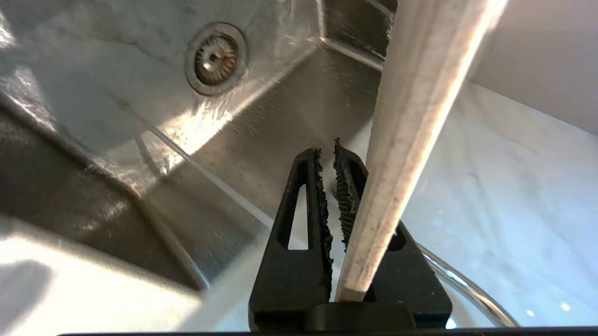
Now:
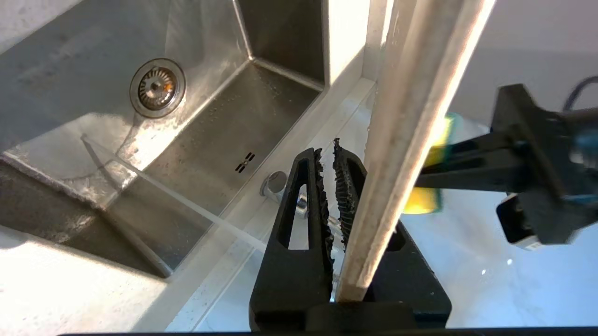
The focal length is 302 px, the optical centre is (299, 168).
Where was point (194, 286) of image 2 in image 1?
[232, 303]
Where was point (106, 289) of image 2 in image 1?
[125, 304]
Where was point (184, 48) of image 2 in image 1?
[252, 15]
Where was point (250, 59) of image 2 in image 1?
[323, 40]
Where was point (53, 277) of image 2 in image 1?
[51, 288]
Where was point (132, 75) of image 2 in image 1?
[191, 39]
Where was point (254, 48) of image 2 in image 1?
[328, 28]
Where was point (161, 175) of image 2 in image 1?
[208, 164]
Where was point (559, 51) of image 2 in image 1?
out of view
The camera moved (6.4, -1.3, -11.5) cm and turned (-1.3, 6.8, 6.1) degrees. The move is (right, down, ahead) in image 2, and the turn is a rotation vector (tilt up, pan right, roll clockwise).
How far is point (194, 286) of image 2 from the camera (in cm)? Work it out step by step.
Match in image 1: (232, 303)
Lens distortion: small
With the camera's turn undone = (232, 303) rotated by (1.3, -6.8, -6.1) degrees = (209, 307)
Disparity in y = 307 - 286 = 21 px
Pixels from centre = 307 - 168 = 139 px
Depth = (focal length * move down - pixels from centre * move ahead) / disparity = (302 * (-1.3) - 139 * (-11.5)) / 21 = (-392.6 - (-1598.5)) / 21 = 1205.9 / 21 = 57.4 cm
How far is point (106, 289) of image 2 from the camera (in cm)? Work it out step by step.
Match in image 1: (125, 304)
Lens distortion: small
With the camera's turn undone = (125, 304) rotated by (1.3, -6.8, -6.1) degrees = (93, 327)
Disparity in y = 327 - 289 = 38 px
Pixels from centre = 327 - 168 = 159 px
Depth = (focal length * move down - pixels from centre * move ahead) / disparity = (302 * (-1.3) - 159 * (-11.5)) / 38 = (-392.6 - (-1828.5)) / 38 = 1435.9 / 38 = 37.8 cm
